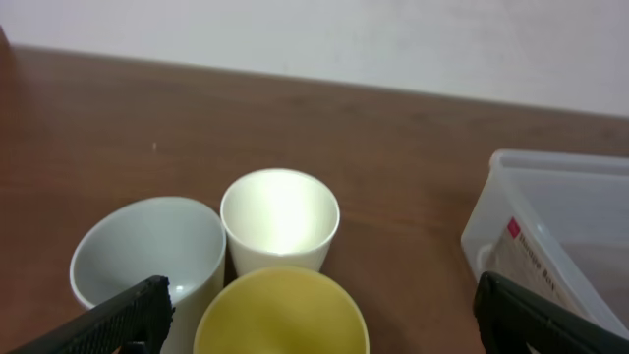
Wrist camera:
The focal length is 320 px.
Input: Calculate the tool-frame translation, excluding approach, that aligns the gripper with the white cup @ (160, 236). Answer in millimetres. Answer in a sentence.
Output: The alignment correction needed for the white cup @ (160, 236) in the tool frame is 104mm left and 57mm down.
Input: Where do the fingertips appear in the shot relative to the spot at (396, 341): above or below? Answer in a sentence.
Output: In the shot, the fingertips are above the spot at (396, 341).
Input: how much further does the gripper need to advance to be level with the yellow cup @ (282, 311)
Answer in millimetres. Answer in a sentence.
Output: The forward distance from the fingertips along the gripper's pointing direction to the yellow cup @ (282, 311) is 60mm.
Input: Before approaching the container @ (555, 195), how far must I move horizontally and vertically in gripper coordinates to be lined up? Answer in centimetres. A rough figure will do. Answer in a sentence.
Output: The alignment correction needed for the container @ (555, 195) in the tool frame is 21cm right and 7cm down.
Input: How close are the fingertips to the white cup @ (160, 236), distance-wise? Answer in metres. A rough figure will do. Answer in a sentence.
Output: The distance from the fingertips to the white cup @ (160, 236) is 0.16m.
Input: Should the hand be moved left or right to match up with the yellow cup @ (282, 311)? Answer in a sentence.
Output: To reach the yellow cup @ (282, 311), the hand has to go left.
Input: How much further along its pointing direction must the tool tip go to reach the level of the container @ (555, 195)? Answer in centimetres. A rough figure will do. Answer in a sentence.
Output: The gripper's remaining advance to be level with the container @ (555, 195) is 18cm.
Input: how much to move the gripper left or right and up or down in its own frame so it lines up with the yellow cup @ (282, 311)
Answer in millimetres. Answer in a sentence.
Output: To line the gripper up with the yellow cup @ (282, 311) in its own frame, it should move 19mm left and 78mm down.
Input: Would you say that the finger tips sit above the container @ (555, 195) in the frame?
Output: No.
